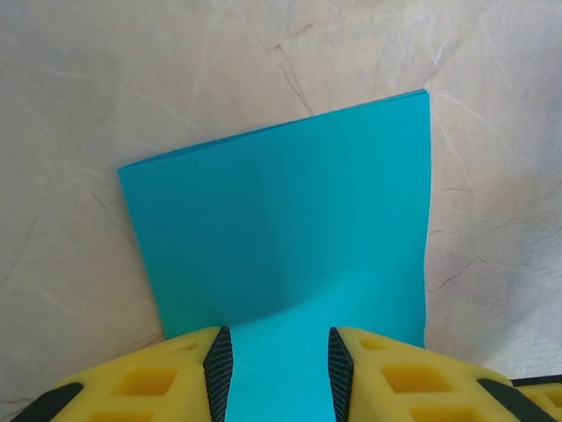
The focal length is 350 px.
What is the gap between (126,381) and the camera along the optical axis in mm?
65

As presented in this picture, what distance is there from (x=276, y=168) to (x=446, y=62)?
74 mm

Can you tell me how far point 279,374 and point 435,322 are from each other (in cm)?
8.4

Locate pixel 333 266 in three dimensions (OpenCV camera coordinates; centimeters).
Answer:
(1.6, 1.7, 10.9)

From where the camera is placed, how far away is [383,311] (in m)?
0.13

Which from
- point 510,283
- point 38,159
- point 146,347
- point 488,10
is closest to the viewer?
point 38,159

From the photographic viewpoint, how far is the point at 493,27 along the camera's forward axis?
127 mm

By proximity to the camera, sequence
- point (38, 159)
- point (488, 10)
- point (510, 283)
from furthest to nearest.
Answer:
point (510, 283), point (488, 10), point (38, 159)

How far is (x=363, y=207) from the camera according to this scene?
0.361 feet

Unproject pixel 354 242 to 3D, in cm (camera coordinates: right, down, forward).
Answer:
(2.3, 1.0, 11.2)

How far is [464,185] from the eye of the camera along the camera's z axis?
14.2cm

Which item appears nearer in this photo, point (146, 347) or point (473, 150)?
point (146, 347)

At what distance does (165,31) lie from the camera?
6.7cm

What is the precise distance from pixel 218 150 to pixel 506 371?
0.24 m

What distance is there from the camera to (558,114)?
0.17 metres

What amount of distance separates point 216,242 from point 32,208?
37 mm

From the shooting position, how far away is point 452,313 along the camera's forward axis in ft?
0.53

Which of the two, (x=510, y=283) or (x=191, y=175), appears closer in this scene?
(x=191, y=175)

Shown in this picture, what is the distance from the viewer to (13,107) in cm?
5.7

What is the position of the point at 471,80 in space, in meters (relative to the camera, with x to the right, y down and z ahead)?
(0.069, -0.047, 0.127)

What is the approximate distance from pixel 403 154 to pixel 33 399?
116 mm

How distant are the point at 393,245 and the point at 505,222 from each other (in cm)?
8.4
